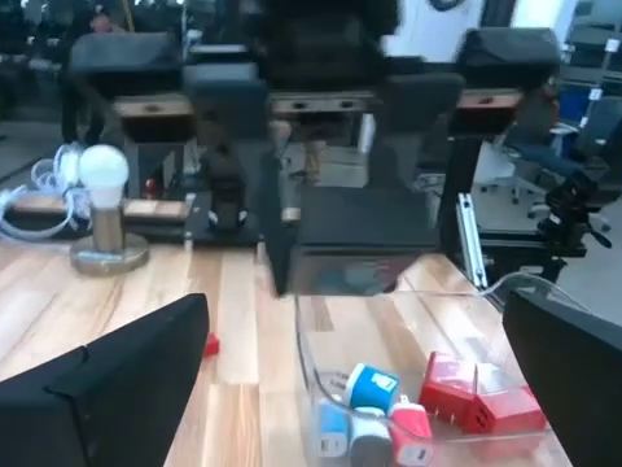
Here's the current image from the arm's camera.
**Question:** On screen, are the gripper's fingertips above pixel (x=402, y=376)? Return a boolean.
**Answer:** true

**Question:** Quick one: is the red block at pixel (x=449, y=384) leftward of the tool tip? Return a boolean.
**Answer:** false

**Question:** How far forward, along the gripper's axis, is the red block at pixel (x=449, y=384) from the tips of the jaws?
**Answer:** 8 inches

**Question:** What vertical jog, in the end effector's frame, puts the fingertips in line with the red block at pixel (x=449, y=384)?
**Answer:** down: 8 inches

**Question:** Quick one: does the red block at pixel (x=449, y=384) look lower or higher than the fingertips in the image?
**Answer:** lower

